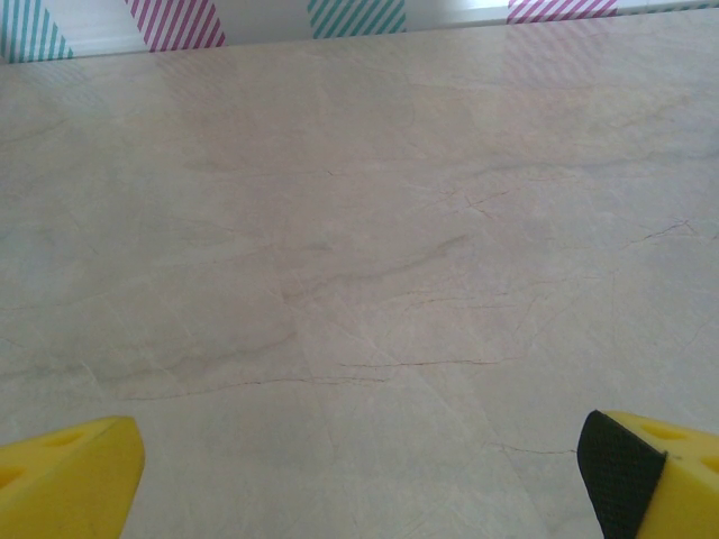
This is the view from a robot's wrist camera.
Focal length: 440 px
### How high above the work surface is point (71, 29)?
It's 24 millimeters up.

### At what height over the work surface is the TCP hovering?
The tips are 71 millimeters up.

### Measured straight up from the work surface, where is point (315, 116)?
Its height is 0 millimeters.

